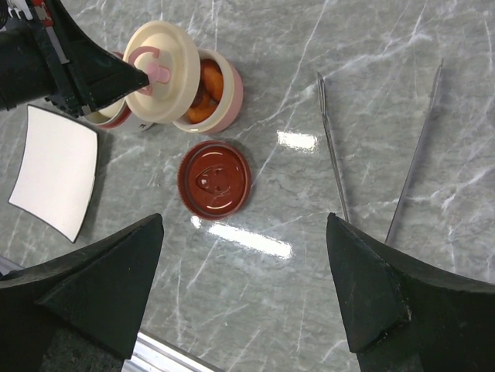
Input: fingertips to the red lid near (213,182) under 53 cm?
Output: Yes.
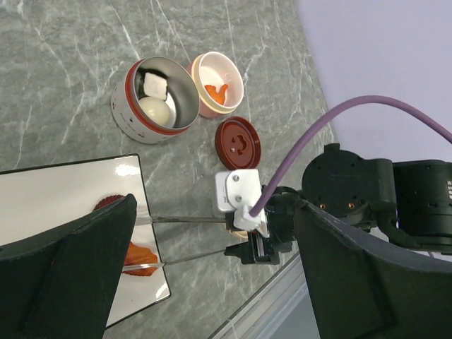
Input: fingertips to the white plate near (43,198) under 14 cm?
Output: No.
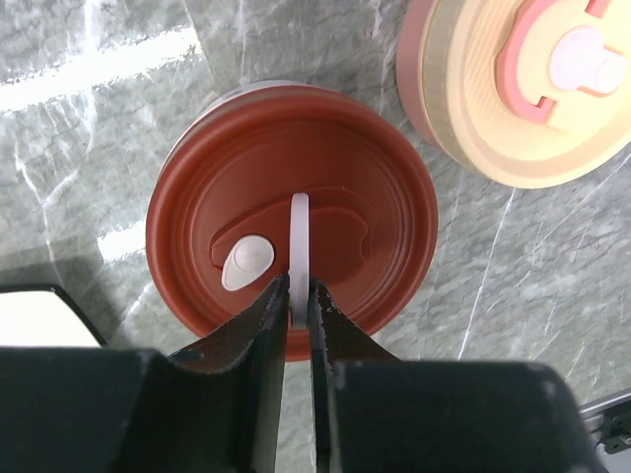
Input: fingertips to the red lid near (279,142) under 6.8 cm?
Output: Yes.
